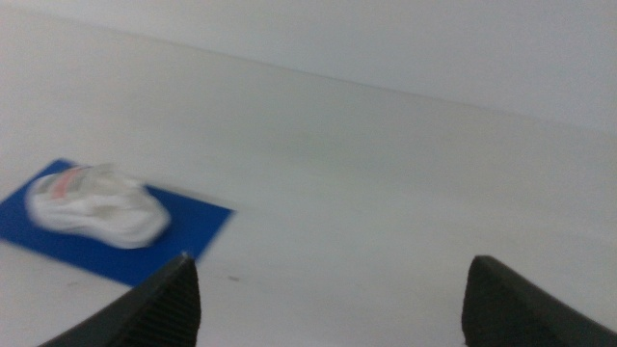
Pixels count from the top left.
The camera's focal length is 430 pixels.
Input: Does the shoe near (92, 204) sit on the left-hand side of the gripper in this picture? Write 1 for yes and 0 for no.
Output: 1
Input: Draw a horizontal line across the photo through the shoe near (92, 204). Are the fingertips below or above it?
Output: below
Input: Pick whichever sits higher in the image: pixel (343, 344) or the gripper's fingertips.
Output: the gripper's fingertips
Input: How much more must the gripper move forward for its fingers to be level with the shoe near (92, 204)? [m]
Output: about 0.212m
